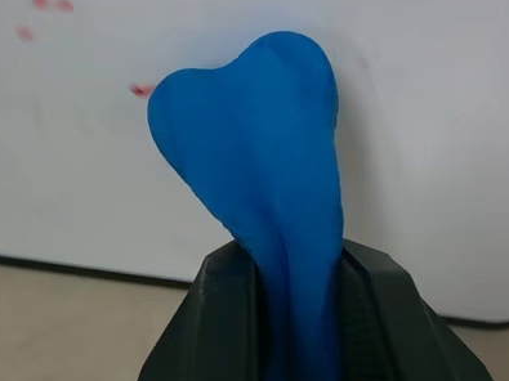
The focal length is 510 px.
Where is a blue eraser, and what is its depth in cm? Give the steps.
Location: (245, 128)
Edge pixels: (228, 64), (340, 367)
Apparent size = sqrt((340 - 228)^2 + (367 - 64)^2) = 323 px
Physical size ≈ 5.6 cm
Depth = focal length * physical size / apparent size = 510 * 5.6 / 323 = 8.8 cm
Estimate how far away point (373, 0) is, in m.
0.09
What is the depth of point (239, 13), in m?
0.10
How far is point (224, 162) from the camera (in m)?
0.09
